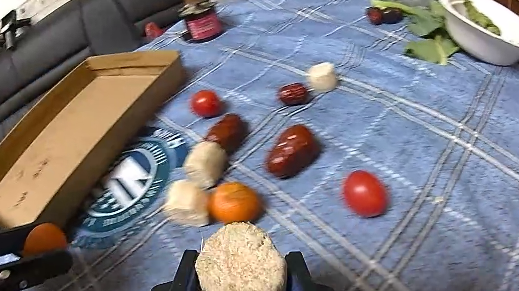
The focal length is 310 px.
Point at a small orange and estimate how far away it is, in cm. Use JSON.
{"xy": [233, 203], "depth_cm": 20.6}
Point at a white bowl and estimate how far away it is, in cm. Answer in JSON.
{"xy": [482, 37], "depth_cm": 23.5}
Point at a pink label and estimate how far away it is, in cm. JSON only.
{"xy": [209, 26], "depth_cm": 44.0}
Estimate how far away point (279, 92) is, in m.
0.290
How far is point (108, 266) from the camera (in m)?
0.223
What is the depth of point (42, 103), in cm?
38.5
